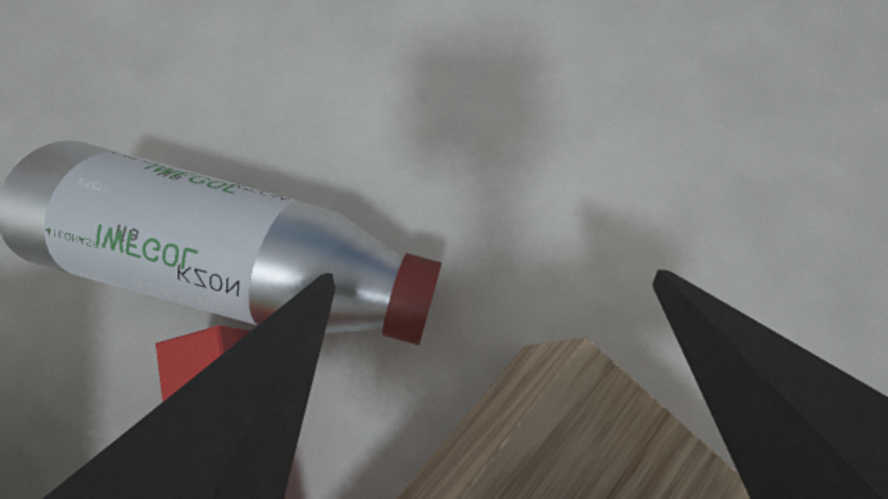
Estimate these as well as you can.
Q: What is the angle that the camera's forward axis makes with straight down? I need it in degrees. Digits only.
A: 16
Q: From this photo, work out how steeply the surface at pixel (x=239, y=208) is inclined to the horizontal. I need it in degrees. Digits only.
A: 26
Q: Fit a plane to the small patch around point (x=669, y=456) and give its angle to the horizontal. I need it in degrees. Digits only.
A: 0
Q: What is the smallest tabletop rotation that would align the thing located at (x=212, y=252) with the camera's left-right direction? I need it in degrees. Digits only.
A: 15
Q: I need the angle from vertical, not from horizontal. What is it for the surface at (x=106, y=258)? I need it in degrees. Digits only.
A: 47
